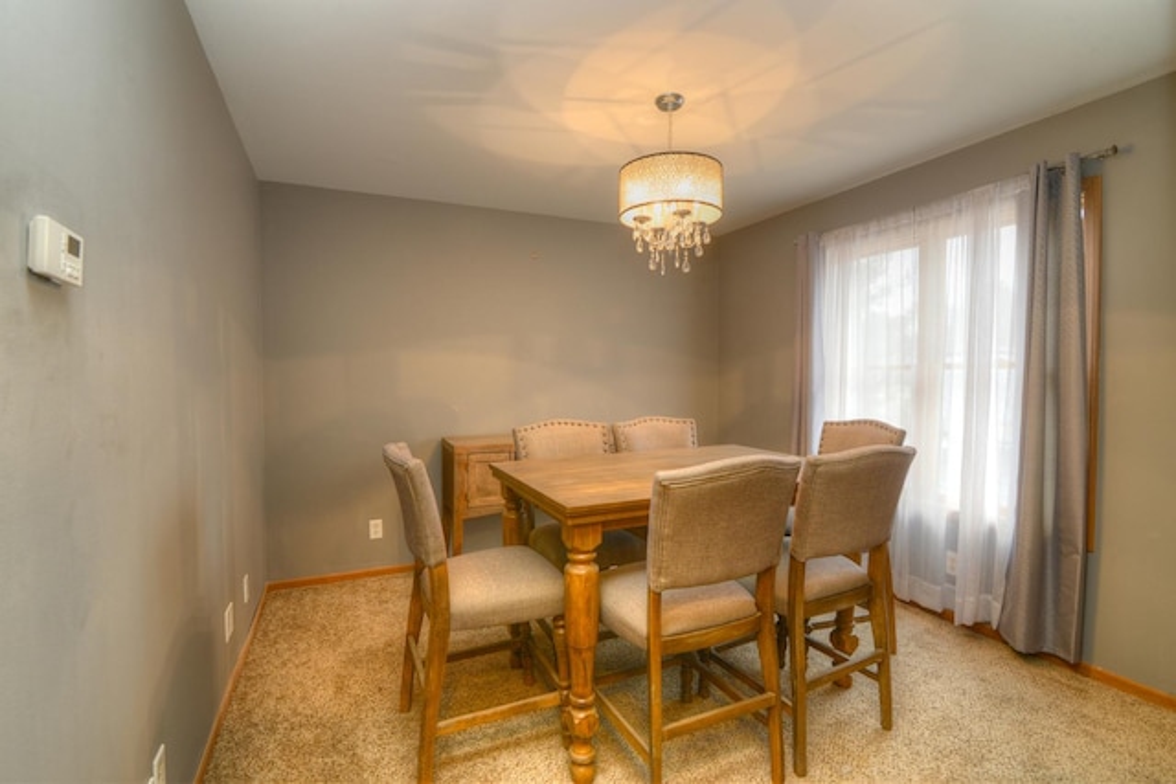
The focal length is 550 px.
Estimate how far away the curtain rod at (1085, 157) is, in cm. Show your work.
Endpoints: (1048, 170), (1121, 148)
Actual size ≈ 30.8 cm
Apparent size = √((1121 - 1048)² + (170 - 148)²) = 76 px
Depth = focal length × actual size / apparent size = 550 × 30.8 / 76 = 222.9 cm
